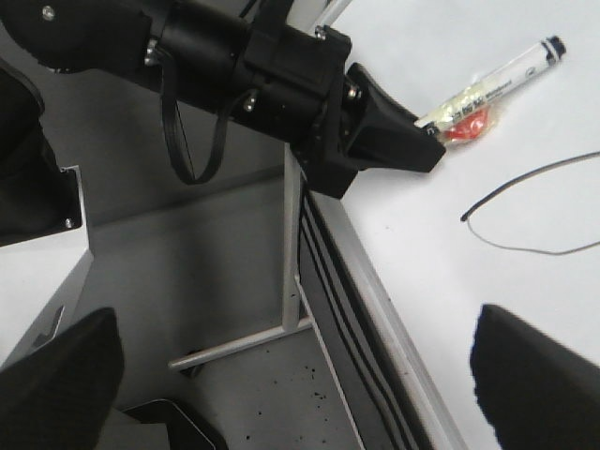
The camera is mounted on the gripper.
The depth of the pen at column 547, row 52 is 27 cm.
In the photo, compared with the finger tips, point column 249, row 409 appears lower.
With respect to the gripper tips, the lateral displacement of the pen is 14 cm to the right.
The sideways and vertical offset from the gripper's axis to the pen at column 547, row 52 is 14 cm to the right and 7 cm up.
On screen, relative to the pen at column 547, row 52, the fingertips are lower.
